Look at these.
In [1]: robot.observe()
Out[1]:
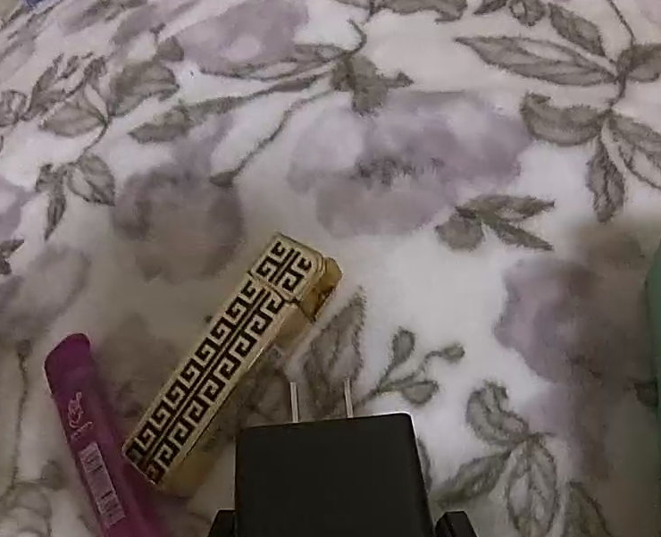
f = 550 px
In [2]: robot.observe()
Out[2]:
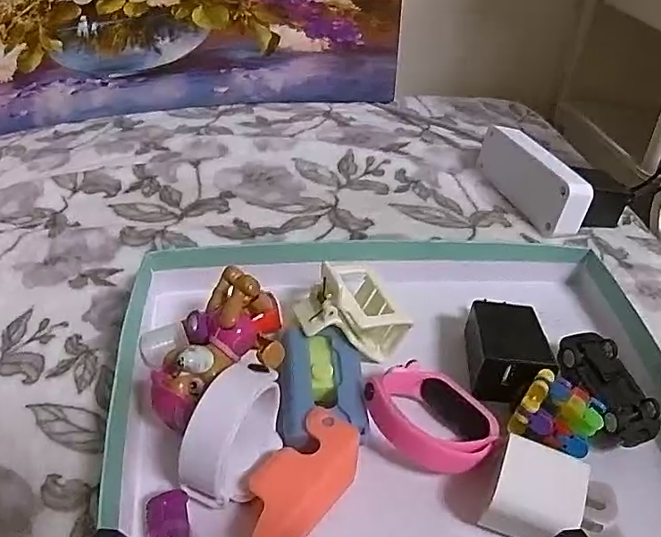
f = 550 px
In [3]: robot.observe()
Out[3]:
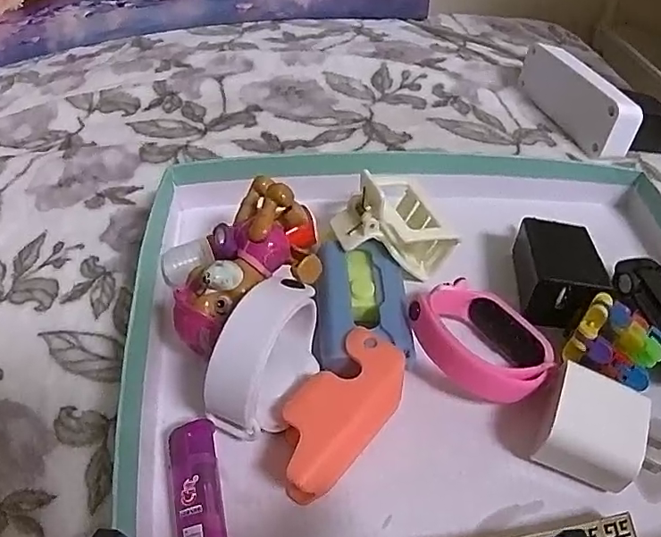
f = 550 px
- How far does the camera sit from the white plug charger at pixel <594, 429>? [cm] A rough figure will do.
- Approx. 19 centimetres.
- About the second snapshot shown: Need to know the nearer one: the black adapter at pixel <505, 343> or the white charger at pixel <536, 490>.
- The white charger.
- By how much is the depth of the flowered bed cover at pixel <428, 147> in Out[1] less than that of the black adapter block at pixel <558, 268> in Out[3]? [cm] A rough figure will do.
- 7 centimetres.
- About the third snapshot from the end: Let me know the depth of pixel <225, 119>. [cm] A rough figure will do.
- Approx. 21 centimetres.
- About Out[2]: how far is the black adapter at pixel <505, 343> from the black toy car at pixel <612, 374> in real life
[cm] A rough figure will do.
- Approx. 7 centimetres.
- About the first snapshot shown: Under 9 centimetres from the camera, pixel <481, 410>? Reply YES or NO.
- NO.
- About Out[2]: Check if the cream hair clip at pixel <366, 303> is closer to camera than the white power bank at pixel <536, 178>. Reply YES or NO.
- YES.
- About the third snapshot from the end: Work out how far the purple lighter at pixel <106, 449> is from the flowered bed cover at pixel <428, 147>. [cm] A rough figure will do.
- Approx. 14 centimetres.
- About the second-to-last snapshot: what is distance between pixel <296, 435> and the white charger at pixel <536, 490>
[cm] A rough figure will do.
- Approx. 11 centimetres.
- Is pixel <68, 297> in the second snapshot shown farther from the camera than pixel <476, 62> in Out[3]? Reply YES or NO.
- NO.
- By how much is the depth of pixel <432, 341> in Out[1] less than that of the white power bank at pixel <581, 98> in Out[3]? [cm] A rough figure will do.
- 23 centimetres.
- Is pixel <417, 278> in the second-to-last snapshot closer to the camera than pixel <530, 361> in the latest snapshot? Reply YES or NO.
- NO.
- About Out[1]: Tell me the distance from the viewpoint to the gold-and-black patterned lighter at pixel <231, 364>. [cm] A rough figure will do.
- Approx. 15 centimetres.
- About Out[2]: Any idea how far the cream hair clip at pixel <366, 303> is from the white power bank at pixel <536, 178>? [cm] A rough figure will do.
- Approx. 21 centimetres.
